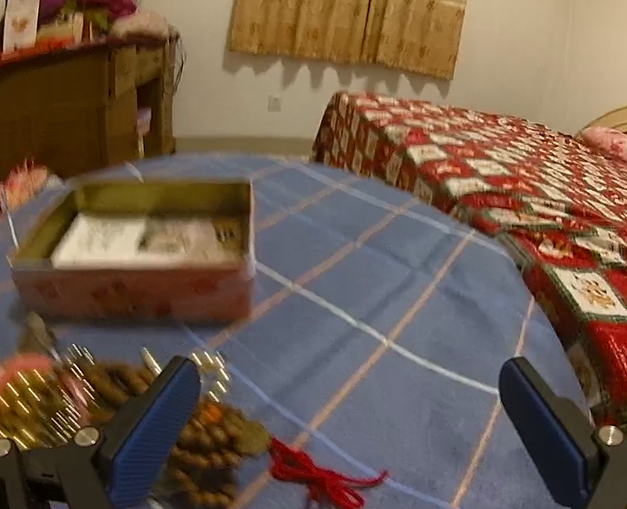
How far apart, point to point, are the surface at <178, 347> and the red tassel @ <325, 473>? About 129 mm.
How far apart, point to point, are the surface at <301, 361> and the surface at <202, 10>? About 2330 mm.
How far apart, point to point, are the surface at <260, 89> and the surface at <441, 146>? About 1767 mm.
